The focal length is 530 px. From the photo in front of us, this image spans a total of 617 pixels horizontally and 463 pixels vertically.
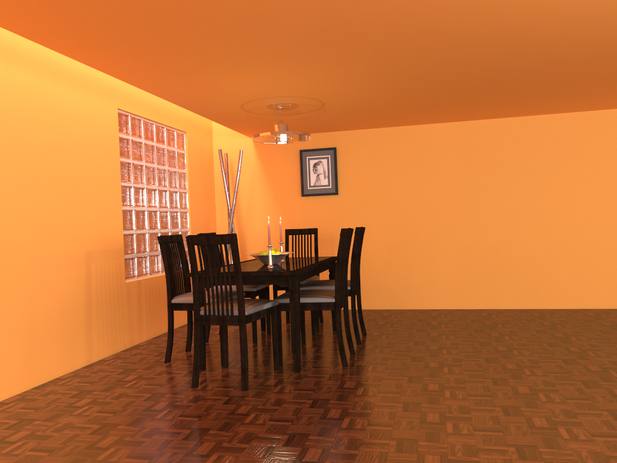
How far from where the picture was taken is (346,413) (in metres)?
2.33

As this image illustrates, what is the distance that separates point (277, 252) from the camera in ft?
11.6

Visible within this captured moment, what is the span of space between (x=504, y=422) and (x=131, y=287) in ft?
8.96

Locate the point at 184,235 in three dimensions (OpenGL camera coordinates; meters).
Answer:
(-1.11, -0.04, -4.79)

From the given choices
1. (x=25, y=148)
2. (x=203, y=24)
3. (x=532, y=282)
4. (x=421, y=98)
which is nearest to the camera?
(x=203, y=24)

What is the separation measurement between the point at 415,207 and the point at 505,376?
241cm

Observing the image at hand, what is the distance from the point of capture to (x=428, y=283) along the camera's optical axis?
497 cm

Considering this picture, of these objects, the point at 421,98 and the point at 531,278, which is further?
the point at 531,278

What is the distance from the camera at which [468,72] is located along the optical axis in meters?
3.25

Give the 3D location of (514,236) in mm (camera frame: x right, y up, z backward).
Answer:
(1848, -40, -4784)

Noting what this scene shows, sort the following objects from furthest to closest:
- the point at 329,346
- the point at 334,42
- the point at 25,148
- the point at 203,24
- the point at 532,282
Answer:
the point at 532,282 → the point at 329,346 → the point at 25,148 → the point at 334,42 → the point at 203,24

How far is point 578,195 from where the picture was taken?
465 cm

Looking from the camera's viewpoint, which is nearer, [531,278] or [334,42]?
[334,42]

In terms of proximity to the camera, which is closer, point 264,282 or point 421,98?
point 264,282

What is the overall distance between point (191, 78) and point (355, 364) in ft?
6.33

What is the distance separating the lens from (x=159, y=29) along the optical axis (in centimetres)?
236

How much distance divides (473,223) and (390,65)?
89.6 inches

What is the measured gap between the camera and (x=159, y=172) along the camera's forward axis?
4.40 m

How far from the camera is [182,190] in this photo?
478cm

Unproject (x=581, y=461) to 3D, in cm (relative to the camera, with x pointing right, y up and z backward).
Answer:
(92, -77, -179)

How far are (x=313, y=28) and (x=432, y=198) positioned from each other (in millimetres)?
2840

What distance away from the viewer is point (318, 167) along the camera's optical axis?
517cm

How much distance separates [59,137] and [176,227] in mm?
1574
